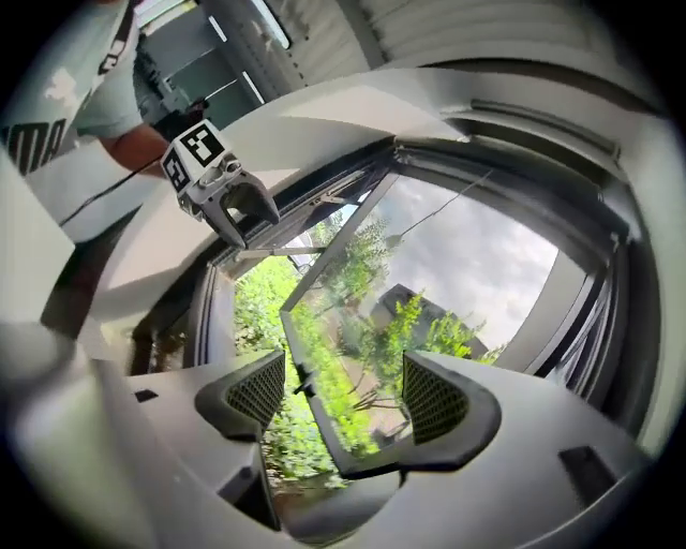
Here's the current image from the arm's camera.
Relative to the camera, the point at (x=277, y=188) sits at a depth of 438 mm.
Relative to the camera, the point at (x=317, y=420) sits at a depth of 380 mm.
Relative to the camera, the point at (x=312, y=386) sits at a depth of 457 mm.
Relative to the camera, the point at (x=460, y=184) sits at a depth of 375 mm.
Relative to the camera, the point at (x=215, y=299) sits at a depth of 360 mm.
Relative to the camera, the point at (x=274, y=249) sits at a depth of 534 mm.
